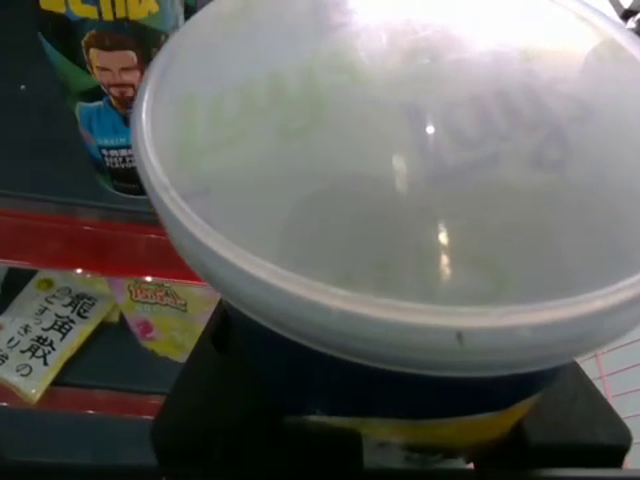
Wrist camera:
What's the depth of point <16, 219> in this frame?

Looks like 263 millimetres.

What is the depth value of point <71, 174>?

Somewhere near 274 millimetres.

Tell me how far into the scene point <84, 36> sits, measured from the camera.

184 millimetres from the camera.

